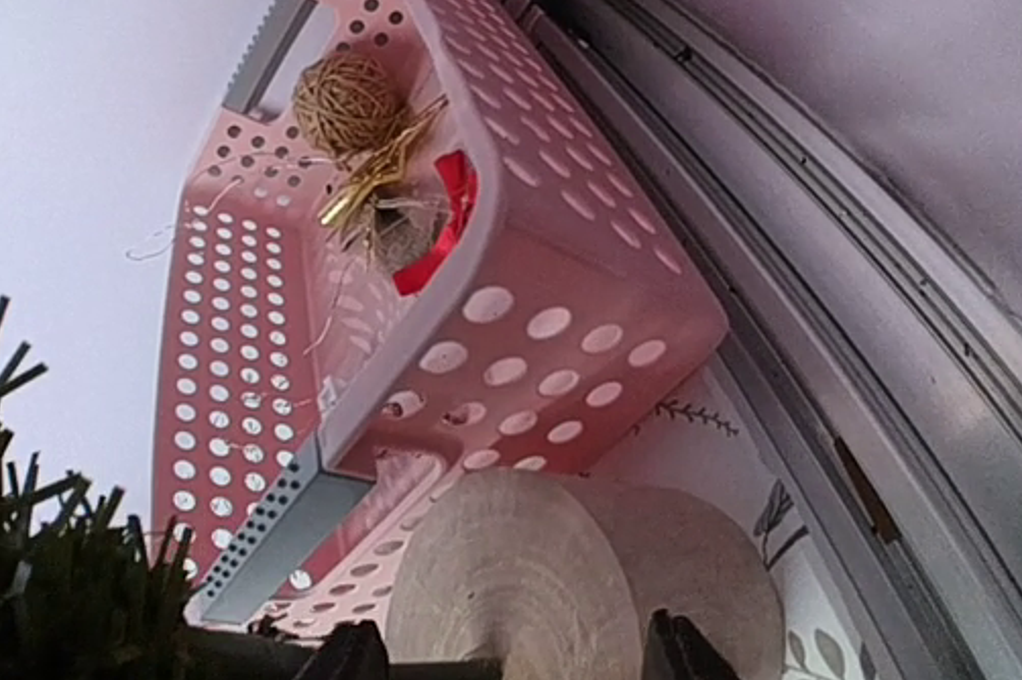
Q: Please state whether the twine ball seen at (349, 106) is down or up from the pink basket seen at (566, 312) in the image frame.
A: up
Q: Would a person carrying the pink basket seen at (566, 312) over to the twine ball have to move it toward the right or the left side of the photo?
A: left
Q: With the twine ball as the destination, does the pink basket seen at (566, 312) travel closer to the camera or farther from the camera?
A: farther
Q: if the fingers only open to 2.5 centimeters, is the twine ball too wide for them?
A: yes
